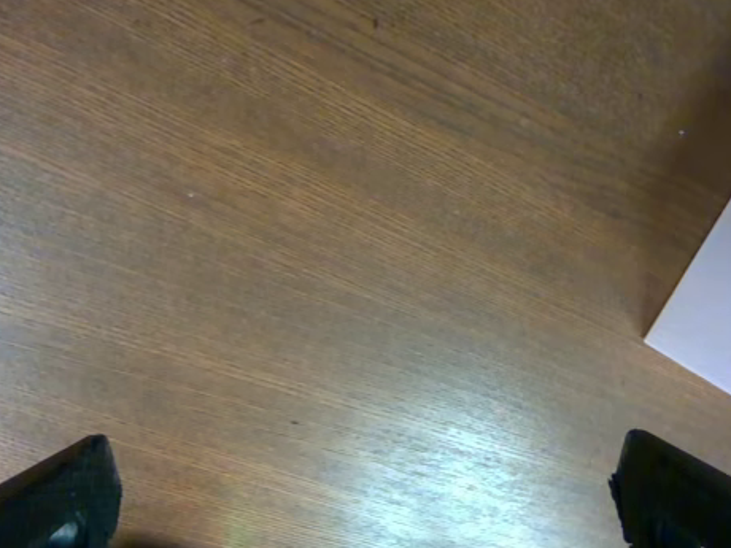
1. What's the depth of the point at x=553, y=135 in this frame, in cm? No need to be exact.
28 cm
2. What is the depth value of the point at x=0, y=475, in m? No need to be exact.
0.28 m
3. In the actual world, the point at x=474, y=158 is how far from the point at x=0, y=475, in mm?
311 mm
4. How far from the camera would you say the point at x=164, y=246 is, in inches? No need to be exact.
10 in
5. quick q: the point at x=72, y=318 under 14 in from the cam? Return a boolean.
true
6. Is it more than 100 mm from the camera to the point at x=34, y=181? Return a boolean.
true
